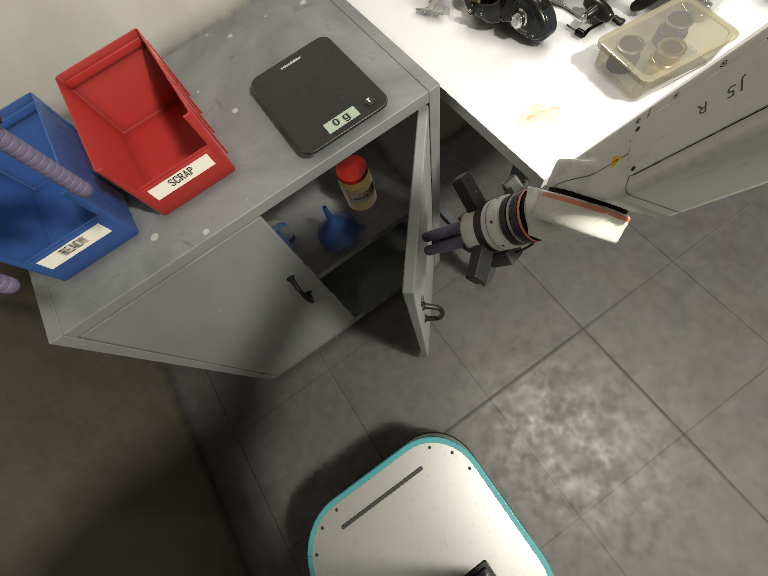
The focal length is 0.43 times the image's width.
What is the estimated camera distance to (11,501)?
68.6cm

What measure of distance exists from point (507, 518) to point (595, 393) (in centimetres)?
52.4

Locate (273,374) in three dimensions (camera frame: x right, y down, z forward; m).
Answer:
(-0.385, 0.302, 1.218)

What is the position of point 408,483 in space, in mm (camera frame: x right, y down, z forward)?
(62, 495, 886)

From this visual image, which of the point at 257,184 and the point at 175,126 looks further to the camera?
the point at 175,126

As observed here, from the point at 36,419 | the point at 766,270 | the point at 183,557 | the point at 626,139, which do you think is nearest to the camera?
the point at 626,139

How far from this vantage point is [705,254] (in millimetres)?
1206

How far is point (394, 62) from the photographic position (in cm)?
62.0

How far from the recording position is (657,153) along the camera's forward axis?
25.5cm

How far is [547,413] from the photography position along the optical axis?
112.1 centimetres

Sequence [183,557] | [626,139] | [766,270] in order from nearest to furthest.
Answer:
[626,139], [183,557], [766,270]

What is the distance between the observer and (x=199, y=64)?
27.42 inches

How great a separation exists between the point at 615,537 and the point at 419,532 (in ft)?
1.98

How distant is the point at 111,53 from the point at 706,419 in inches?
66.06

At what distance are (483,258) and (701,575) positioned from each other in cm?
119.6

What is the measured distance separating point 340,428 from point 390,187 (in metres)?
0.81

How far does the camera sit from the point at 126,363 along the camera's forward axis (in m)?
1.20

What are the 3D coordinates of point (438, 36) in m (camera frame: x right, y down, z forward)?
(0.108, -0.499, 0.693)

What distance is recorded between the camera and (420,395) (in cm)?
119.6

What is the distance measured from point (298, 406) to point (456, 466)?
60.8 centimetres

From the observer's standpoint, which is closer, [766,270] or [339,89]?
[339,89]

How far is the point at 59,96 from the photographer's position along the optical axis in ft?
2.24

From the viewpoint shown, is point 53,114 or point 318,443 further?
point 318,443
